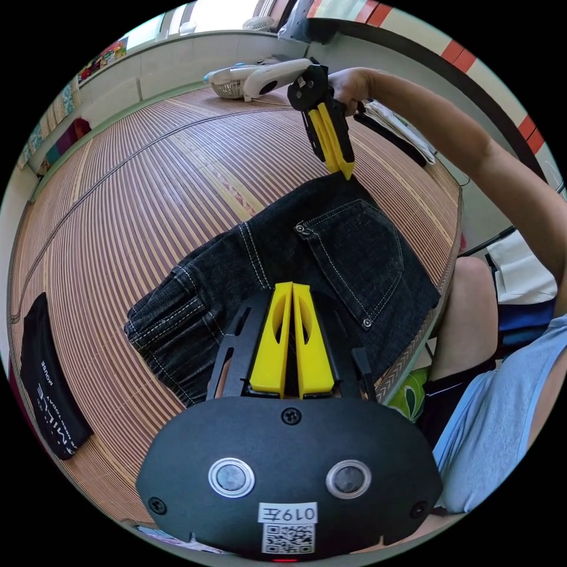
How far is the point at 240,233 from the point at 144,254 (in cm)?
16.0

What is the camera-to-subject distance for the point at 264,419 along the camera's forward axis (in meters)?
0.046

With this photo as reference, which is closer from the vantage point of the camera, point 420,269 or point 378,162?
point 420,269

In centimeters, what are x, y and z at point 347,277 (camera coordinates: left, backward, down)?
(-7.9, -20.9, -1.4)

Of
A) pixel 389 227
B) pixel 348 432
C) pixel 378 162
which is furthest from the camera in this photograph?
pixel 378 162

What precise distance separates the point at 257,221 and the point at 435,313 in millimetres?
430

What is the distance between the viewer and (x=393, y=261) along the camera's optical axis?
237 mm

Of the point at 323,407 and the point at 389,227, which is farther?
the point at 389,227

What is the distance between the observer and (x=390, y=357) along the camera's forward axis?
0.655 ft

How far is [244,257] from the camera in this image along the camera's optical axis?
0.563 ft

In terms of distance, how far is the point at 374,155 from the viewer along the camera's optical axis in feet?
1.300

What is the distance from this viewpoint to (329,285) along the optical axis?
206 millimetres

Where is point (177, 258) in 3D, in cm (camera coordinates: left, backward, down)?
(15.2, -19.7, -4.1)

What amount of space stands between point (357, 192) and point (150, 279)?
1.177 ft

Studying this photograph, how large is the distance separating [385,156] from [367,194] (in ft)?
1.279

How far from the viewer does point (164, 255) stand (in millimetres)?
193

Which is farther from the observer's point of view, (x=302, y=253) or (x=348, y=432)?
(x=302, y=253)

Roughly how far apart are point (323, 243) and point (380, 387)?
0.259 meters

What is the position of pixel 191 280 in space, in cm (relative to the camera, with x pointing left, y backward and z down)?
(9.1, -14.2, -0.8)

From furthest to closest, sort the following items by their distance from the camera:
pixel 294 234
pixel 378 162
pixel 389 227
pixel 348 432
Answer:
1. pixel 378 162
2. pixel 389 227
3. pixel 294 234
4. pixel 348 432

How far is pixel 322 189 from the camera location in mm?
223

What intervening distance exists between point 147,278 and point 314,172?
1.183 feet

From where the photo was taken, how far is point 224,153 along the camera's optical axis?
0.266 m
